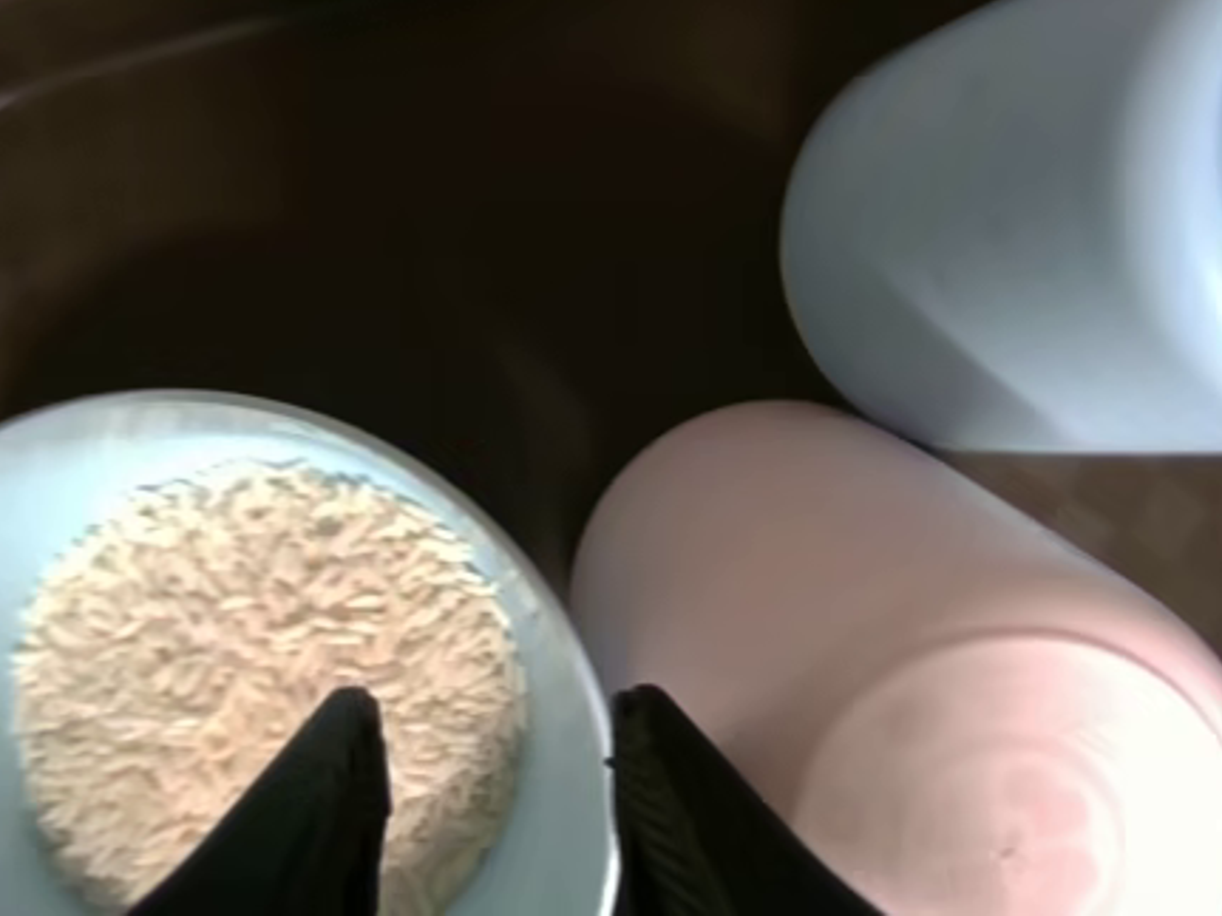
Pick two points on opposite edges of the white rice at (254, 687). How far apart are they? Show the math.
Physical span ≈ 9.3 cm
Edge pixels: (14, 680), (522, 695)
Span in pixels = √((522 - 14)² + (695 - 680)²) = 508 px
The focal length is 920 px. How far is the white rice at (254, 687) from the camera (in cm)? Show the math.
Distance from the camera = focal length × physical span / span in pixels = 920 × 9.3 / 508 = 16.8 cm
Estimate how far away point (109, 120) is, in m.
0.168
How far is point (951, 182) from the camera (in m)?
0.113
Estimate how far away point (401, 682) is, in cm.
16.3
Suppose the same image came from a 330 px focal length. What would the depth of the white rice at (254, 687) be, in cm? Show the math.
Distance from the camera = focal length × physical span / span in pixels = 330 × 9.3 / 508 = 6.0 cm
